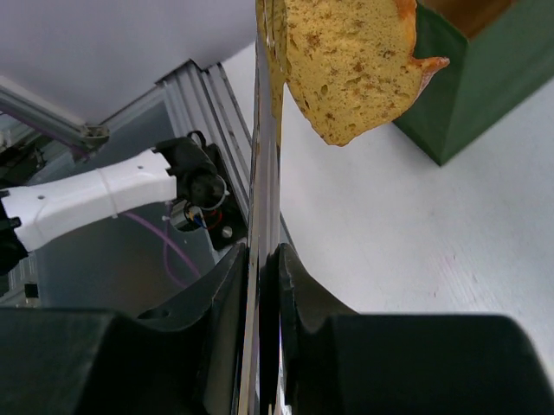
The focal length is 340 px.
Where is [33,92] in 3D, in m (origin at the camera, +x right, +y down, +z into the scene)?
(-0.465, -0.229, 0.639)

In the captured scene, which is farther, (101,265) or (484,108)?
(101,265)

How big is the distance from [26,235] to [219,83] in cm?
45.5

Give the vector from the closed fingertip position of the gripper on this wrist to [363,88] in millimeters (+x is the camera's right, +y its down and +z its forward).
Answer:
(56, -87, 43)

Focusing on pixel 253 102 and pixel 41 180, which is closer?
pixel 253 102

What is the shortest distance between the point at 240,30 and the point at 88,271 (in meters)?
0.581

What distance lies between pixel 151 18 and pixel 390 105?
0.572m

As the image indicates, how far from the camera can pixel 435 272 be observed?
1.506ft

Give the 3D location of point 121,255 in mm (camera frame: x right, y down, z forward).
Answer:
(-305, 84, 662)

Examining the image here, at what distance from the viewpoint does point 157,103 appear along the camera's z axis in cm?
72.8

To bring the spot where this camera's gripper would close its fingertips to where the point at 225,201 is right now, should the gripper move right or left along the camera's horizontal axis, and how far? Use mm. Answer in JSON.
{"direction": "left", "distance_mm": 84}

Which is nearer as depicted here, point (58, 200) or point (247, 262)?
point (247, 262)

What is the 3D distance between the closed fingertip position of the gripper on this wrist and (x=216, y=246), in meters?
0.447

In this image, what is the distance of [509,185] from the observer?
452mm

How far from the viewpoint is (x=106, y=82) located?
2.234ft

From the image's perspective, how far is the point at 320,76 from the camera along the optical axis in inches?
7.43

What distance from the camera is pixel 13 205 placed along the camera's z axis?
1.243 ft

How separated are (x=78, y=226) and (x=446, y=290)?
1.593 ft

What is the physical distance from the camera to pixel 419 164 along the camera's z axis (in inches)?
19.72

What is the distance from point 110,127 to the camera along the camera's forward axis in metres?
0.759

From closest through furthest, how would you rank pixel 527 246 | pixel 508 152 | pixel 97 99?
pixel 527 246
pixel 508 152
pixel 97 99

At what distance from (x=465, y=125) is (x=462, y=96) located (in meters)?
0.092

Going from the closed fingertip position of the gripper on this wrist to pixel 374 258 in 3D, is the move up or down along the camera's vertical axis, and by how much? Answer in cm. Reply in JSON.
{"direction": "down", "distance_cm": 5.0}

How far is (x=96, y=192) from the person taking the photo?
16.50 inches

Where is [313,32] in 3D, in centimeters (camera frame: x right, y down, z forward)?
(1.9, -9.6, 17.9)

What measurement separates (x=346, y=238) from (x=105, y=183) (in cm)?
34.3

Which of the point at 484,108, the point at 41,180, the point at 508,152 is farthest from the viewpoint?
the point at 41,180
